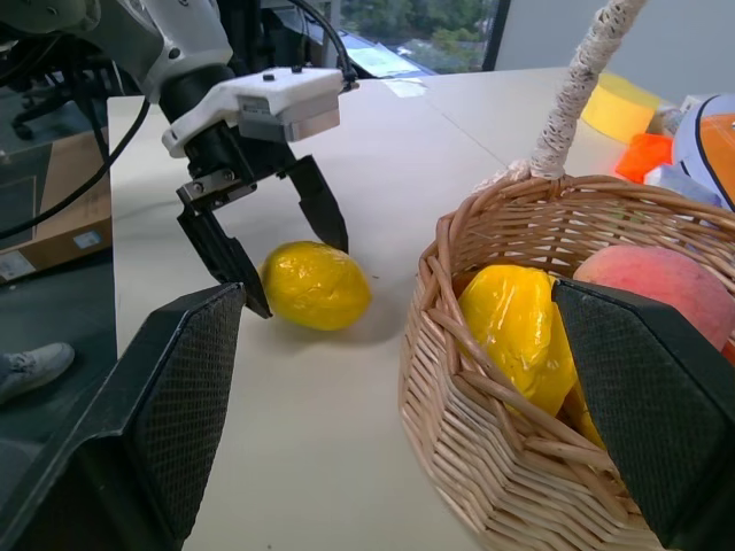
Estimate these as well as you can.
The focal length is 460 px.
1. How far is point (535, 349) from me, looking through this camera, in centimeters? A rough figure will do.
20 cm
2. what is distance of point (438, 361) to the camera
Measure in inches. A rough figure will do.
8 in
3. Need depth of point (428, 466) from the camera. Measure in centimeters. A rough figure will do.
22 cm
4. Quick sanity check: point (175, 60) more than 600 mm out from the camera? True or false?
False
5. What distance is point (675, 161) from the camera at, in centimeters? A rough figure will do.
42 cm
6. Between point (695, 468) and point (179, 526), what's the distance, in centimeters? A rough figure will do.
7 cm
